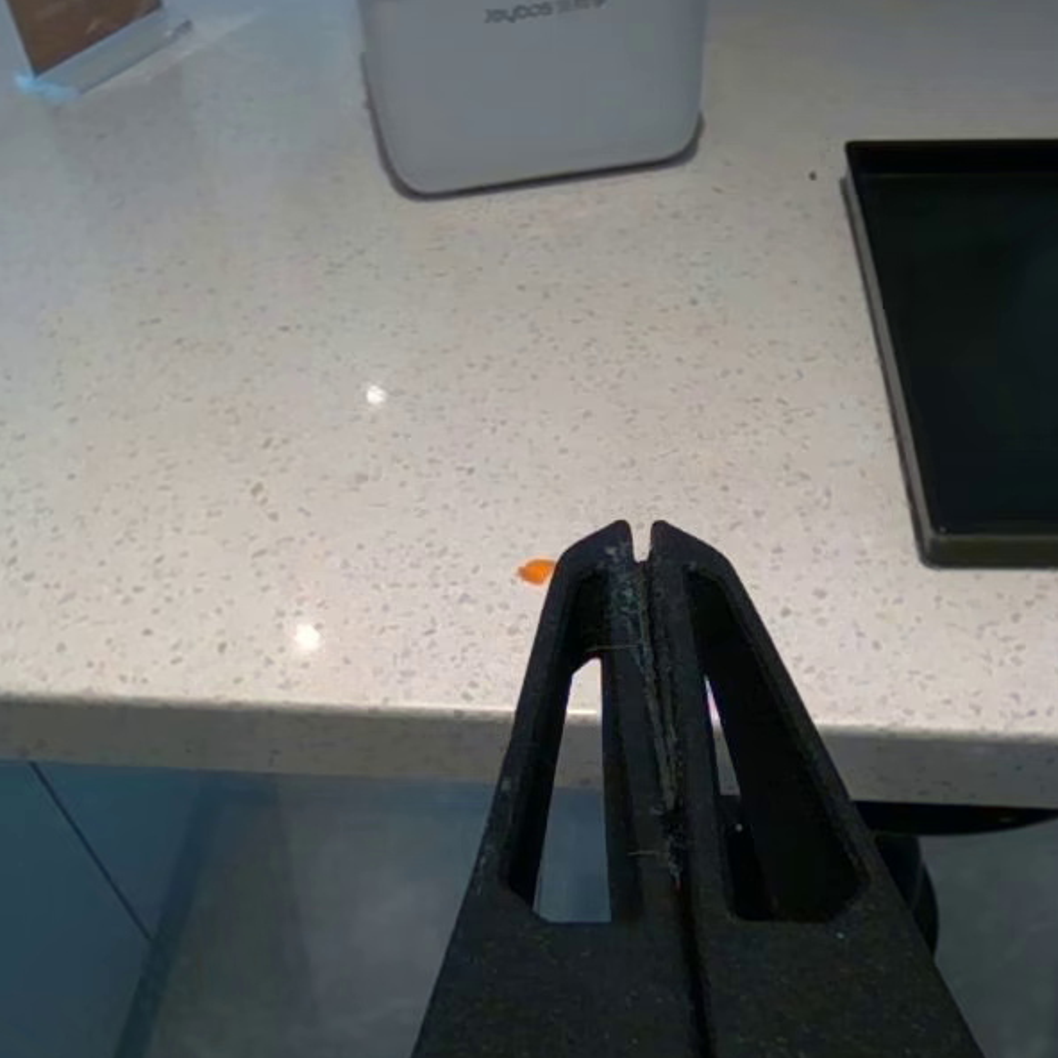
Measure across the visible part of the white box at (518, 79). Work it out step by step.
Physical span: about 14.3 cm
Edges: (367, 79), (699, 79)
Apparent span = 699 - 367 = 332 px
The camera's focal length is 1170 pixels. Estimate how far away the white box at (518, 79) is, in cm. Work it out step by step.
Depth = focal length * physical span / apparent span = 1170 * 14.3 / 332 = 50.4 cm
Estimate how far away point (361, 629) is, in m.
0.356
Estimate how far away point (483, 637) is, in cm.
35.1
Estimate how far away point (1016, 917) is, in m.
1.142
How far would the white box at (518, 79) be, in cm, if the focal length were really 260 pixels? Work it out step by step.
Depth = focal length * physical span / apparent span = 260 * 14.3 / 332 = 11.2 cm
